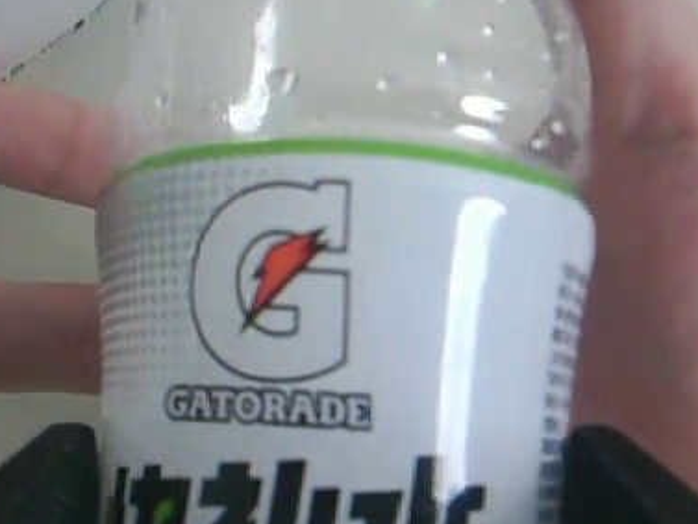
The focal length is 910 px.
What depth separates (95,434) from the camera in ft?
0.381

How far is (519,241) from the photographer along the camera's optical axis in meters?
0.097

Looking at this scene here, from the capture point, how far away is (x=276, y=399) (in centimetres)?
9.0

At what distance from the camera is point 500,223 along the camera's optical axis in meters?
0.095

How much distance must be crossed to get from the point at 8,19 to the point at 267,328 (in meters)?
0.137

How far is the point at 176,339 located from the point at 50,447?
0.083 ft

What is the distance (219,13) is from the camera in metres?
0.103

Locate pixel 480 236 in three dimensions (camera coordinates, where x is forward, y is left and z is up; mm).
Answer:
(94, -13, 3)

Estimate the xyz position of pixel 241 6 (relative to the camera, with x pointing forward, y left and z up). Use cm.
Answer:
(10.2, 1.2, 2.9)

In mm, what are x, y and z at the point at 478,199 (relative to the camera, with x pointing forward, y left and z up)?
(94, -13, 6)

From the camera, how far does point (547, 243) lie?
0.100m

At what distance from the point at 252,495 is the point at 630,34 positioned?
0.293 ft

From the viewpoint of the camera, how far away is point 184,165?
9.5 cm

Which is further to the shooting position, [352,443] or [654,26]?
[654,26]

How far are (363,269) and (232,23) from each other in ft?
0.109

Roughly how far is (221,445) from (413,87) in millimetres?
42

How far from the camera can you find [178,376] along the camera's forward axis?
9.3cm

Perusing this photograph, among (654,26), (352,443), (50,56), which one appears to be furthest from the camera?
(50,56)

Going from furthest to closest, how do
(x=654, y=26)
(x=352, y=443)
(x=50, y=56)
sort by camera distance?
(x=50, y=56) > (x=654, y=26) > (x=352, y=443)

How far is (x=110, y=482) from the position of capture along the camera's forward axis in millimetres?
103

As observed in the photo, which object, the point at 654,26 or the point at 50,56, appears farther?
the point at 50,56

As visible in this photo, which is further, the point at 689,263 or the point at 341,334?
the point at 689,263
